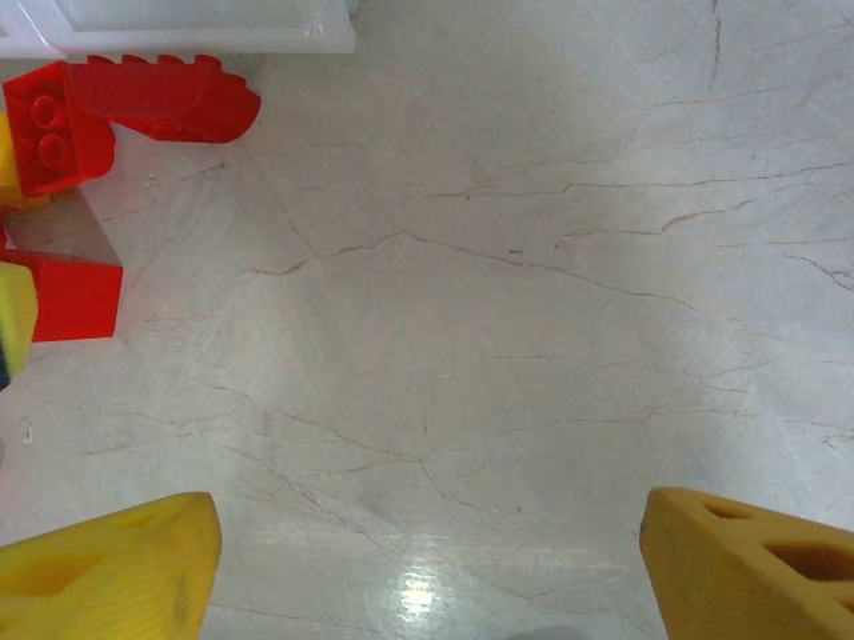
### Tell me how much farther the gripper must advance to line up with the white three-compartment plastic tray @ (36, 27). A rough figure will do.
0.15 m

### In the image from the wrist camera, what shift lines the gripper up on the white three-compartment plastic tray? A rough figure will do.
left 0.14 m and up 0.09 m

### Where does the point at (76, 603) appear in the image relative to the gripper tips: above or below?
below

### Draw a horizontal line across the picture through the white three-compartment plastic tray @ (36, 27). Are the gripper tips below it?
yes

